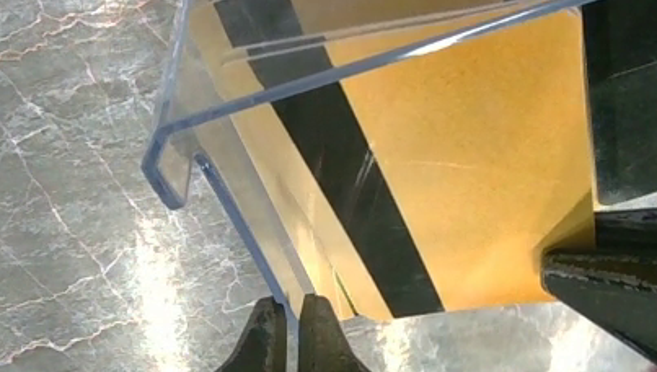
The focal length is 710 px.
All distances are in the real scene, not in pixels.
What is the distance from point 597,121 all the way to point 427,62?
6.4cm

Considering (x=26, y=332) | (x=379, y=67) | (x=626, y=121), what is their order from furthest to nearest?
(x=26, y=332) → (x=626, y=121) → (x=379, y=67)

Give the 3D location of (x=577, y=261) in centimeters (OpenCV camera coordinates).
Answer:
(4.7, 1.5, 13.6)

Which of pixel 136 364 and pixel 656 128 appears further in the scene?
pixel 136 364

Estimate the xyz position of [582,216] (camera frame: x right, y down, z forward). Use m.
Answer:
(0.049, 0.006, 0.137)

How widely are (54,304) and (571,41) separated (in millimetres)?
149

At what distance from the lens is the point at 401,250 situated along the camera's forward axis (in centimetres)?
14.7

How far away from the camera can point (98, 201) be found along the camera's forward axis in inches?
6.78

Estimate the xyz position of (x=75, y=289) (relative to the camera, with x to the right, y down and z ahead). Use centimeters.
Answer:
(-6.9, 2.8, 18.9)

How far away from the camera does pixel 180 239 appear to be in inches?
7.17

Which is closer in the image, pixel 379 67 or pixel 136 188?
pixel 379 67

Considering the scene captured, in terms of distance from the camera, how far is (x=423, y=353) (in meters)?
0.220

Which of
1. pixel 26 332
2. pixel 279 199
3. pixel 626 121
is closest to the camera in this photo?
pixel 279 199

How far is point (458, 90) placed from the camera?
12.0 cm

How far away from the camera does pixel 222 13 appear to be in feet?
0.423

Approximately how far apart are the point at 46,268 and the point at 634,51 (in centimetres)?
15.1

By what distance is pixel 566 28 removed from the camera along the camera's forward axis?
0.113 m

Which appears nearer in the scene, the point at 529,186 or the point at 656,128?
the point at 529,186

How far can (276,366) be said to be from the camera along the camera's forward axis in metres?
0.104

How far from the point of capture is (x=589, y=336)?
223 mm

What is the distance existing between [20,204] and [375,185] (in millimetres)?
91

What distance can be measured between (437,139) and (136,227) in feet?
0.286

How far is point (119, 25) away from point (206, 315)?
0.089m
